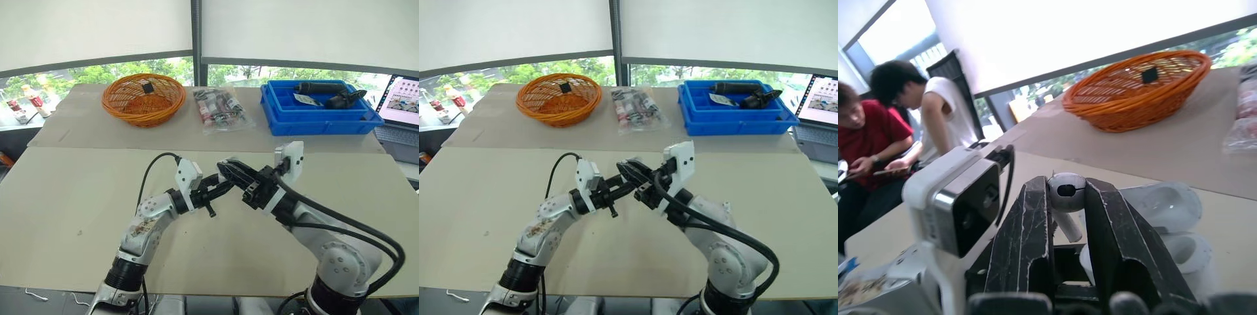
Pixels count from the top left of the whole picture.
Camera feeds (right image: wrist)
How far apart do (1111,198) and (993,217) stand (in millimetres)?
92

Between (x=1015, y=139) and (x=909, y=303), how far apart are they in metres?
0.520

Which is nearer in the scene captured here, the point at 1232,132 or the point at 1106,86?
the point at 1232,132

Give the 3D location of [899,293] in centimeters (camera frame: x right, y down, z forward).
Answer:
(-9.4, 8.5, 15.9)

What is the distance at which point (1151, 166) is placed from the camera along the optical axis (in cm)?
35.5

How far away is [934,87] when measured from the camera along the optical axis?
3.483ft

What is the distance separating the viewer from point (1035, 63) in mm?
1097

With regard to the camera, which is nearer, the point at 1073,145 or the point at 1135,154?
the point at 1135,154

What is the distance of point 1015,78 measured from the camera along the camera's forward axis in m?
1.213

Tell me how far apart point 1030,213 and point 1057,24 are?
1.009 metres

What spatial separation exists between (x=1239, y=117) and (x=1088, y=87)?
0.327m

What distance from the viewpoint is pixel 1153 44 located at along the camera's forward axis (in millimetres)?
772

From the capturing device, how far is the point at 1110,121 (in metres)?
0.438

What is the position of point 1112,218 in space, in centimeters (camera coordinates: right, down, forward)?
(1.7, 1.6, 6.8)

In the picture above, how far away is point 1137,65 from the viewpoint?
0.566 m

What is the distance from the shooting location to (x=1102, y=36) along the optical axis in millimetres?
859

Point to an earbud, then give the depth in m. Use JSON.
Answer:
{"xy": [1065, 192], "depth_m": 0.095}

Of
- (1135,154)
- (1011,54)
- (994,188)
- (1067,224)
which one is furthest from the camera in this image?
(1011,54)
